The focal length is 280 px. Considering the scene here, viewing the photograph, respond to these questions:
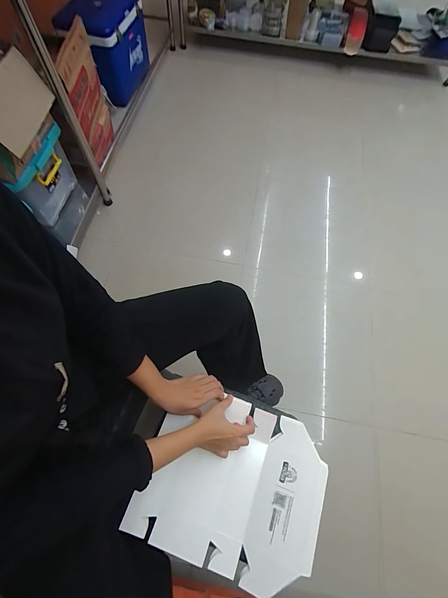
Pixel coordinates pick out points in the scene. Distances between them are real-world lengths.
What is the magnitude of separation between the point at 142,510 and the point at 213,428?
21.1 cm

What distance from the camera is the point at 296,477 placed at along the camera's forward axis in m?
0.558

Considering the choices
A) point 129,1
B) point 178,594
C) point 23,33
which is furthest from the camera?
point 129,1

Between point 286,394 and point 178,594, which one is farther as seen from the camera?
point 286,394

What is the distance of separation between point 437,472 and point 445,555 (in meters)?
0.242

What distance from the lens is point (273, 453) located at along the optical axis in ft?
1.933

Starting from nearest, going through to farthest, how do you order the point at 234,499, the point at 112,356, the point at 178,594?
the point at 112,356 → the point at 234,499 → the point at 178,594

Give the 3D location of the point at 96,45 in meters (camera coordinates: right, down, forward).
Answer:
(-0.639, -1.271, 1.392)

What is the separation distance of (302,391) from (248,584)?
0.694 metres

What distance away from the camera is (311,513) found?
1.717 feet

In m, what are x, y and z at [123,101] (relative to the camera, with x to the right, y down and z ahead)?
(-0.603, -1.189, 1.672)

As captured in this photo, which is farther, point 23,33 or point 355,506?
point 355,506

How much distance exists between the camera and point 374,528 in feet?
3.181

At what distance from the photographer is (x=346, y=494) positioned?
1.049 meters

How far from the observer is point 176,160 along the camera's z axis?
5.581 feet

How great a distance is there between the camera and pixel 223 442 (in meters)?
0.538

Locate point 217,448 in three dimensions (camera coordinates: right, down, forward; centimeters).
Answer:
(-1.3, 29.5, 54.7)

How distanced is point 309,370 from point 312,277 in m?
0.435

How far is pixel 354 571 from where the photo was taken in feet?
2.997

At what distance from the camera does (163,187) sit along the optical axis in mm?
1660

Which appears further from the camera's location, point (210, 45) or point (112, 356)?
point (210, 45)

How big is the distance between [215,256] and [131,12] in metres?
1.371

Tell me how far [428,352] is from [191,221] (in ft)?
6.529
